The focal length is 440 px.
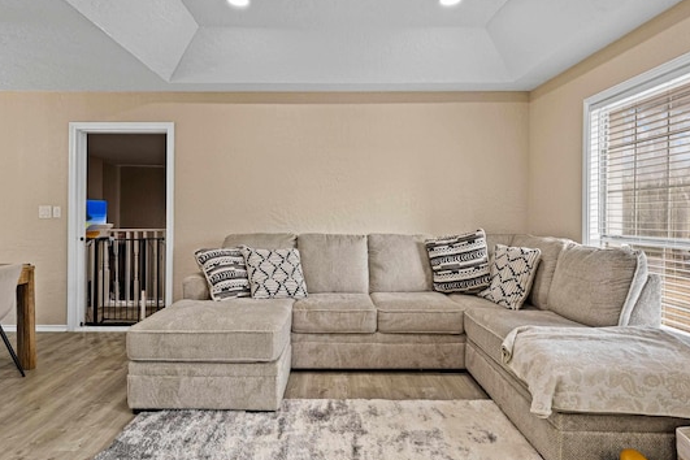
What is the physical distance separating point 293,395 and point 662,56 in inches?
119

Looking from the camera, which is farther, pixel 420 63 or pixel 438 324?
pixel 420 63

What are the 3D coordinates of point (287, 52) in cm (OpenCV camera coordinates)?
(-49, -150, 363)

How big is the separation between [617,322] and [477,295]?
121cm

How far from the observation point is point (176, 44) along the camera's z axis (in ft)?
11.1

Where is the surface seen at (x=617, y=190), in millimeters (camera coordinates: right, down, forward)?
(1902, -280, 3126)

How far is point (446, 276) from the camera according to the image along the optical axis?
3701 mm

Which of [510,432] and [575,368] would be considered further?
[510,432]

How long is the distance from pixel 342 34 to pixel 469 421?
2948 millimetres

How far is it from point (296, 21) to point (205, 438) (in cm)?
293

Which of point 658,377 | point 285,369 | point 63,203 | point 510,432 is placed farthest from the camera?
point 63,203

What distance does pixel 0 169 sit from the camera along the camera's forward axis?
13.3 ft

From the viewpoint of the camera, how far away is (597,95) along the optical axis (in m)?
3.23

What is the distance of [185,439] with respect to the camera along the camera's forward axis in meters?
2.19

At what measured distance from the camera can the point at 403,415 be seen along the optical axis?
2.50 m

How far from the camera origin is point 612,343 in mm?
2110

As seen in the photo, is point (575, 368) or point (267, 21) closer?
point (575, 368)

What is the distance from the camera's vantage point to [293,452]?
6.85ft

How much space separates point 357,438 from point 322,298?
51.2 inches

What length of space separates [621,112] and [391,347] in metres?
2.29

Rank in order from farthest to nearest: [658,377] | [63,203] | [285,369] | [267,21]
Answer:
[63,203]
[267,21]
[285,369]
[658,377]

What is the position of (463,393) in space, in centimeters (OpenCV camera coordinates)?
(75, 103, 285)

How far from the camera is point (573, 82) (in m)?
3.54
